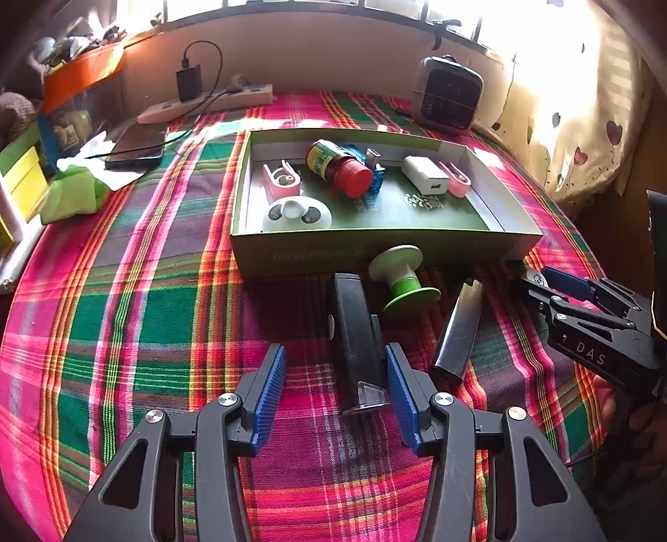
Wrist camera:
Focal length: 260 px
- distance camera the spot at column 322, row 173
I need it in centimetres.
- about 19.7 centimeters
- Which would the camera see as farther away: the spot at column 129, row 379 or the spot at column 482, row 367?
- the spot at column 482, row 367
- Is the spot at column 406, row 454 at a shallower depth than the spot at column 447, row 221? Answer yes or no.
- yes
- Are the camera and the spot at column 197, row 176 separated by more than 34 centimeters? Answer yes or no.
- no
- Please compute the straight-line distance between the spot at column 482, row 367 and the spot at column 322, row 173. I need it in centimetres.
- about 18.5 centimeters
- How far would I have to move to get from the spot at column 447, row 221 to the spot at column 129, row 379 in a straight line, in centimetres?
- about 25.9 centimeters
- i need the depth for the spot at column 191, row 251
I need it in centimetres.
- about 15.7 centimeters
